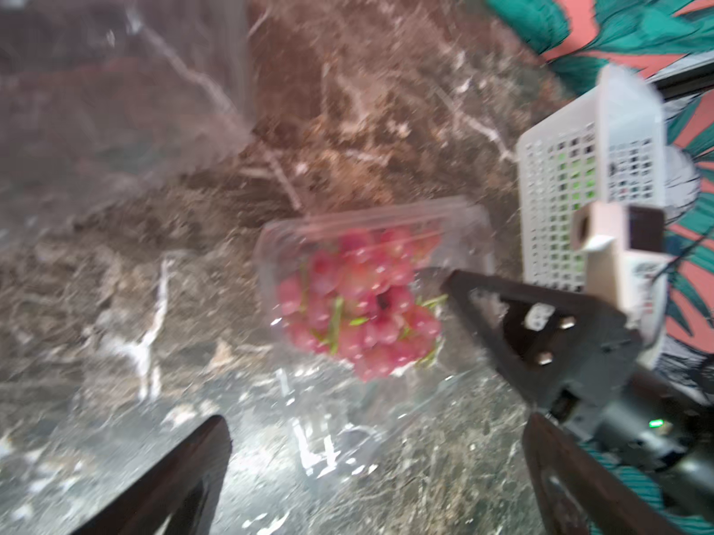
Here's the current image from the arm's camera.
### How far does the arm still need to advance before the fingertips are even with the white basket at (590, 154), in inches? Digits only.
9.8

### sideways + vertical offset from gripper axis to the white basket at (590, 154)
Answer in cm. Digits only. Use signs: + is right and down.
[21.8, -4.0]

